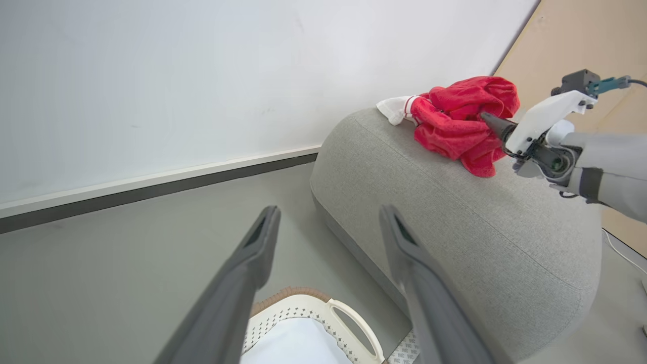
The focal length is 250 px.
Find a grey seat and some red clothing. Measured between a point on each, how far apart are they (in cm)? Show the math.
Grey seat: at (511, 236), depth ≈ 36.9 cm
Red clothing: at (455, 134), depth ≈ 41.3 cm
Gap in the image plane ≈ 17.8 cm
Depth gap = 41.3 − 36.9 = 4.4 cm
Distance = √(gap in the image plane² + depth gap²) = √(17.8² + 4.4²) = 18.3 cm
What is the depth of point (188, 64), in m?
0.48
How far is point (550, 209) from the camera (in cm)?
41.0
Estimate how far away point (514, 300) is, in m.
0.36
